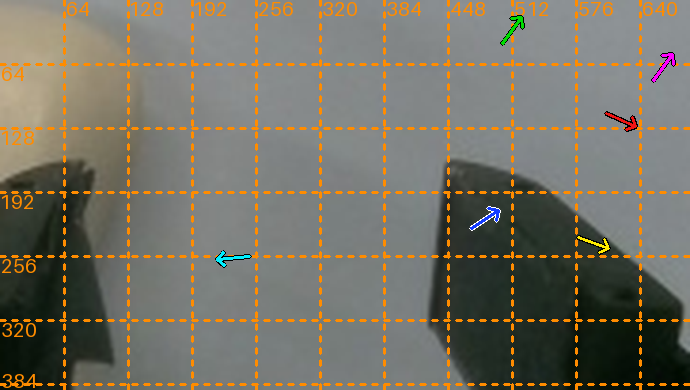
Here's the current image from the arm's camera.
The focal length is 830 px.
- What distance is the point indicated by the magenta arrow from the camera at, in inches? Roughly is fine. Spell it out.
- Seven inches
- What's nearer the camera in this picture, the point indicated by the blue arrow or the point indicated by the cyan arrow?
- The point indicated by the blue arrow
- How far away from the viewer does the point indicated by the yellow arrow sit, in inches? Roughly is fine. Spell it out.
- Three inches
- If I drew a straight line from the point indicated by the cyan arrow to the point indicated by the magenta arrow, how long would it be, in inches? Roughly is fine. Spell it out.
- Four inches
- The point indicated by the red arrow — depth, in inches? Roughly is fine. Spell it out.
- Seven inches
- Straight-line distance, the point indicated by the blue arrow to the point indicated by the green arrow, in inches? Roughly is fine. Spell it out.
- Four inches
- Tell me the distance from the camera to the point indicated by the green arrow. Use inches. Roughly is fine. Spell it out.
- Seven inches
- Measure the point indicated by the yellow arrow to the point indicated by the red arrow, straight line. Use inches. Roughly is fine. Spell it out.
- Four inches
